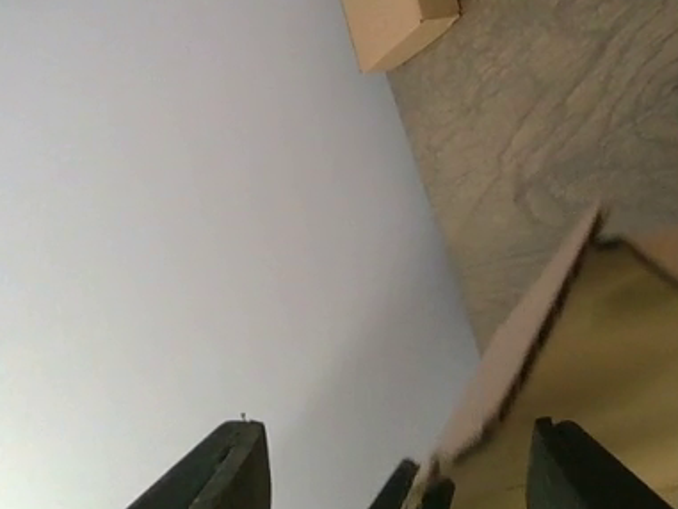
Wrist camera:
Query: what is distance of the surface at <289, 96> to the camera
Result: Somewhere near 76.1 cm.
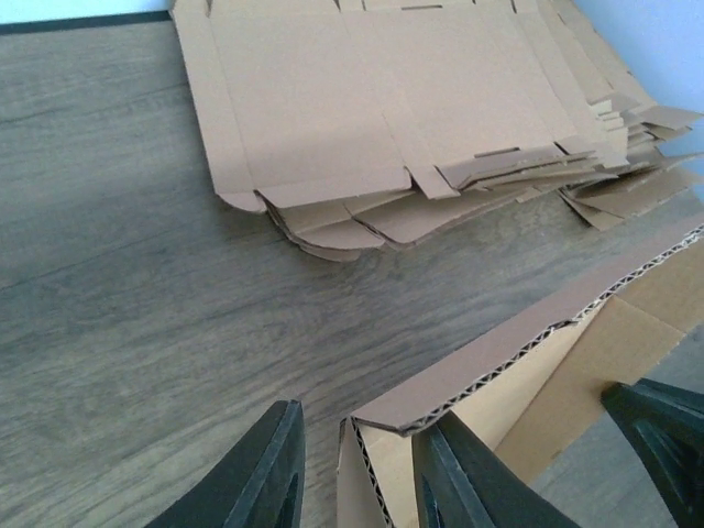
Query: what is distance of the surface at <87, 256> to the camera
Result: Somewhere near 30.5 cm.
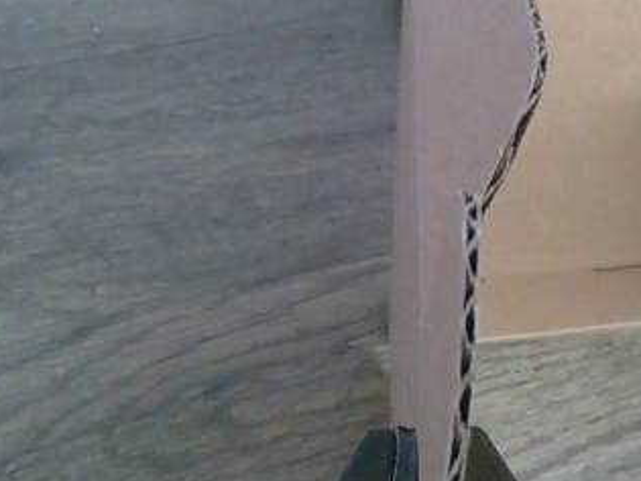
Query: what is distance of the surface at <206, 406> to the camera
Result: Somewhere near 31.7 cm.
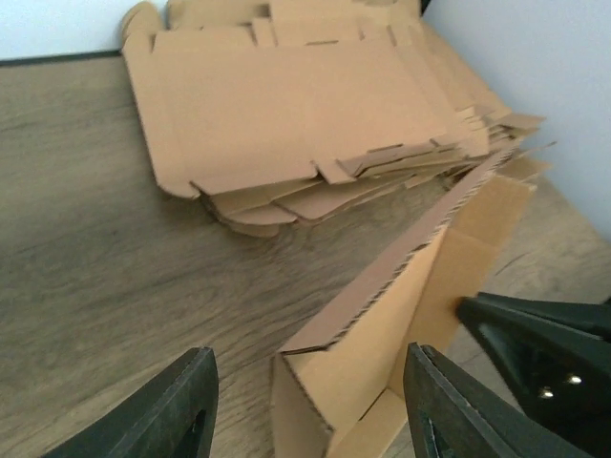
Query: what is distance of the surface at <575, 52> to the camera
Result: Somewhere near 55.4 cm.
